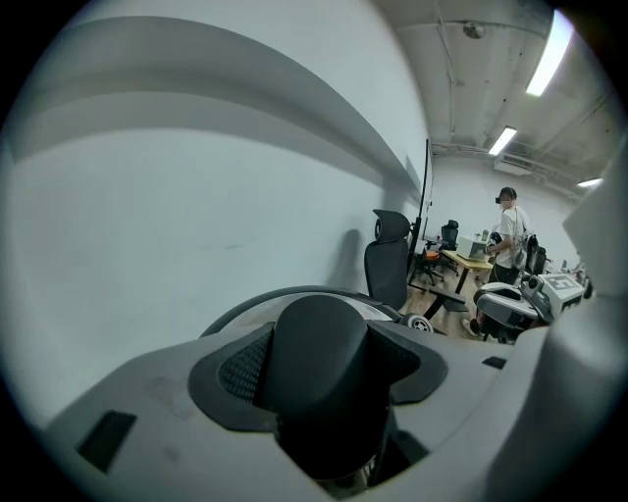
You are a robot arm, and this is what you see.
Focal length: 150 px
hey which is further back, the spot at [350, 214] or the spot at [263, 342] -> spot at [350, 214]
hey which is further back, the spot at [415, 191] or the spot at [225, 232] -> spot at [415, 191]
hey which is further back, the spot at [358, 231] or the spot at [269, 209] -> spot at [358, 231]
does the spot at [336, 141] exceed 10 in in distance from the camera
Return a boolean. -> True
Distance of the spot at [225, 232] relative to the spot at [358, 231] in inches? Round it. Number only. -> 28
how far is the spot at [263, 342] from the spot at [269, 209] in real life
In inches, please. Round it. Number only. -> 15
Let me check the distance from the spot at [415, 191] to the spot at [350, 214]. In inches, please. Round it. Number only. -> 62
